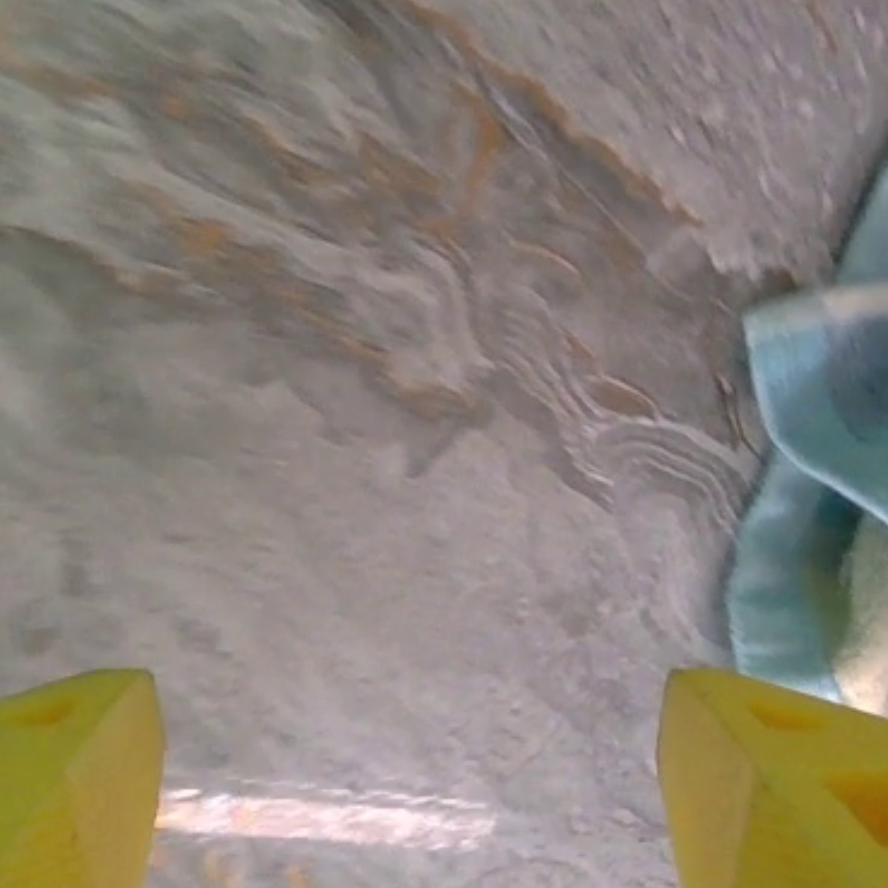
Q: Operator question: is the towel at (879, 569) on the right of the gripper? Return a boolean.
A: true
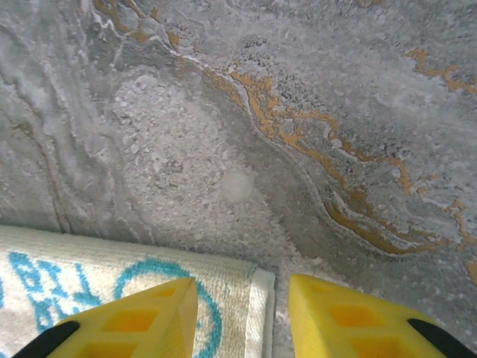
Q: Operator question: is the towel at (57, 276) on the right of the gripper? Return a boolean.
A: false
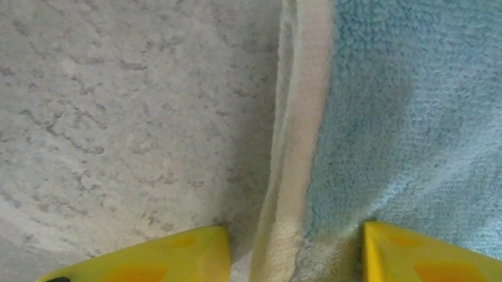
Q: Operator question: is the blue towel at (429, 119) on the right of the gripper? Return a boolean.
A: true
